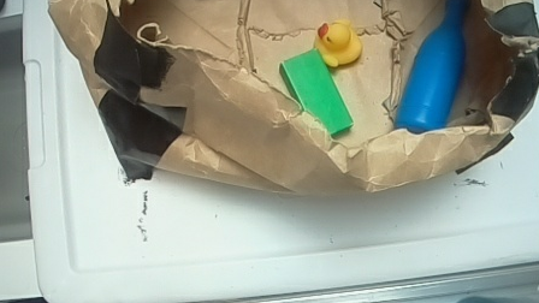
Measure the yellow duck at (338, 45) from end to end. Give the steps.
Physical size ~ 3.1 cm
Endpoints: (327, 23), (348, 63)
Apparent size = sqrt((348 - 327)**2 + (63 - 23)**2) = 45 px
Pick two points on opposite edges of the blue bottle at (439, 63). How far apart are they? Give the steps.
Physical size ~ 3.2 cm
Endpoints: (416, 56), (462, 70)
Apparent size = sqrt((462 - 416)**2 + (70 - 56)**2) = 48 px
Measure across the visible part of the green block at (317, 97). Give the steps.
Physical size ~ 6.0 cm
Endpoints: (297, 57), (335, 133)
Apparent size = sqrt((335 - 297)**2 + (133 - 57)**2) = 85 px
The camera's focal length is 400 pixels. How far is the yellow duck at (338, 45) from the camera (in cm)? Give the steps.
Distance = focal length * physical size / apparent size = 400 * 3.1 / 45 = 27.6 cm
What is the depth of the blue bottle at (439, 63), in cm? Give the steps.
Distance = focal length * physical size / apparent size = 400 * 3.2 / 48 = 26.7 cm
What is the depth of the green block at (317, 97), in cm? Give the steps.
Distance = focal length * physical size / apparent size = 400 * 6.0 / 85 = 28.2 cm
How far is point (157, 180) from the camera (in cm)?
28.5
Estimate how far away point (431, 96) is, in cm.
25.6
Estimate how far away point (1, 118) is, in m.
0.294
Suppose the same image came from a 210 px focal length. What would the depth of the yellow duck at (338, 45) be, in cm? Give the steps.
Distance = focal length * physical size / apparent size = 210 * 3.1 / 45 = 14.5 cm
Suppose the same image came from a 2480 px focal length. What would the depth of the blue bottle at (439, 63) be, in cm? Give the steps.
Distance = focal length * physical size / apparent size = 2480 * 3.2 / 48 = 165.3 cm
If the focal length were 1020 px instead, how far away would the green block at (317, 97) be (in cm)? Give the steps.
Distance = focal length * physical size / apparent size = 1020 * 6.0 / 85 = 72.0 cm
